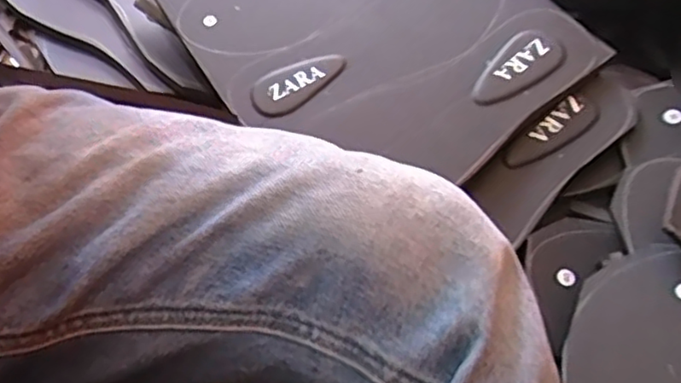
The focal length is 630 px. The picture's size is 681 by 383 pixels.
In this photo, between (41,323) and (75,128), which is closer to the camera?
(41,323)

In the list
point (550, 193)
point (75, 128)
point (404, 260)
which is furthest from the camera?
point (550, 193)

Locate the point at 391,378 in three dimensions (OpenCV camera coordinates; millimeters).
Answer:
(18, 72, 261)

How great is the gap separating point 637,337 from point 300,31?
31.7cm

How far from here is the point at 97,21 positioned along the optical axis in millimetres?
559

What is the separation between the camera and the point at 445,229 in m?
0.27

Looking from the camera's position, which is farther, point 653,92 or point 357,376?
point 653,92

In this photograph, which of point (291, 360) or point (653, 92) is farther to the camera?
point (653, 92)

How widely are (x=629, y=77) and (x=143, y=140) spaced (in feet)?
1.23

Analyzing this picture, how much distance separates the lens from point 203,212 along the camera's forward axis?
10.93 inches

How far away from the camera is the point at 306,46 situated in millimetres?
511

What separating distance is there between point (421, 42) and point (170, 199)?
0.29m

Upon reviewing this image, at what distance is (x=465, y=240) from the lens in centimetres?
27.4

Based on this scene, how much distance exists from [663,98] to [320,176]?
12.64 inches

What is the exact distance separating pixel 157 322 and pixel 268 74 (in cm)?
26.2

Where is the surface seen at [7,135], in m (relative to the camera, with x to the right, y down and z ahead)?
(-0.174, -0.029, 0.306)

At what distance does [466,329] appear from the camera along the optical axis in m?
0.26

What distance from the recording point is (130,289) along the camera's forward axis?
282 millimetres

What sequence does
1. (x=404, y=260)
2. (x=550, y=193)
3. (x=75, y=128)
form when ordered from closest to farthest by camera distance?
(x=404, y=260)
(x=75, y=128)
(x=550, y=193)

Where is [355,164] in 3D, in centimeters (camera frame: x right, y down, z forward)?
(0.5, -1.3, 28.2)

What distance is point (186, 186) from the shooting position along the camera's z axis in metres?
0.28

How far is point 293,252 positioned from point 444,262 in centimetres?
6.1

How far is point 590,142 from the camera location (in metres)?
0.48
